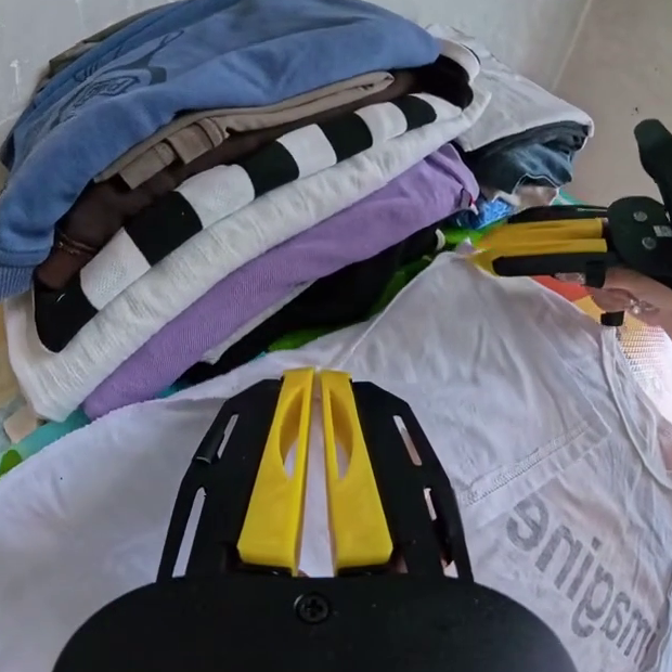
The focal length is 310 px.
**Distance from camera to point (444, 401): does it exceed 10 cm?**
yes

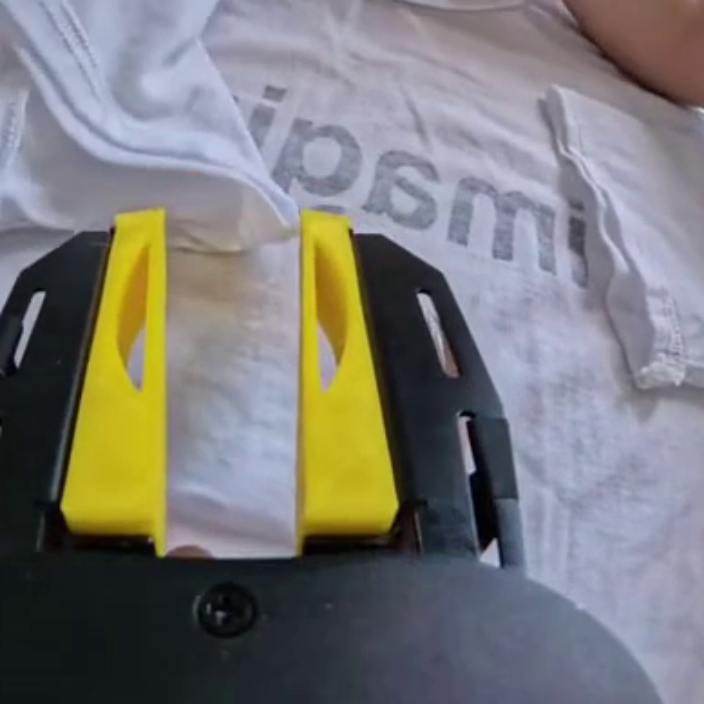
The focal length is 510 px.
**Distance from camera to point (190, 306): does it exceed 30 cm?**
no

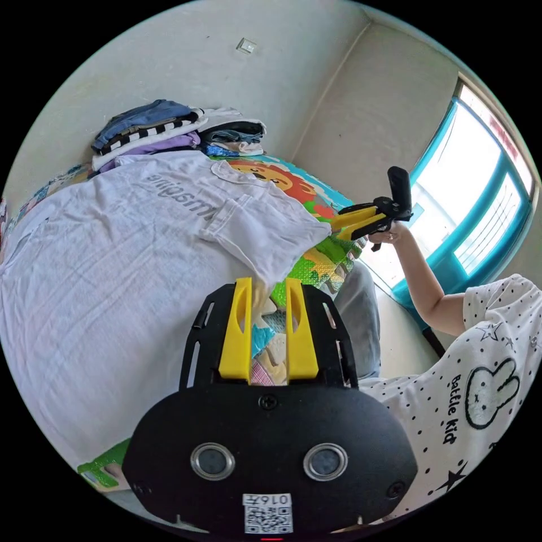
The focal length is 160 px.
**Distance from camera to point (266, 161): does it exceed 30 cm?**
yes

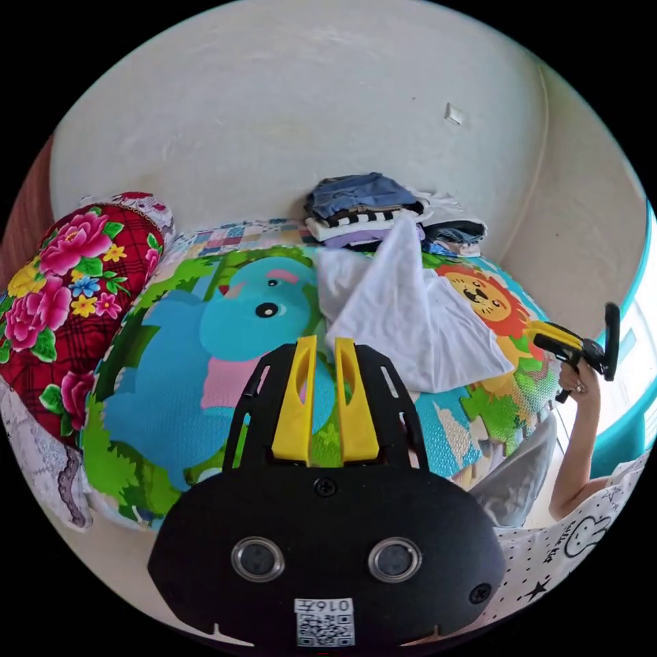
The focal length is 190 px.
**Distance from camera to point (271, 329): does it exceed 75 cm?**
no

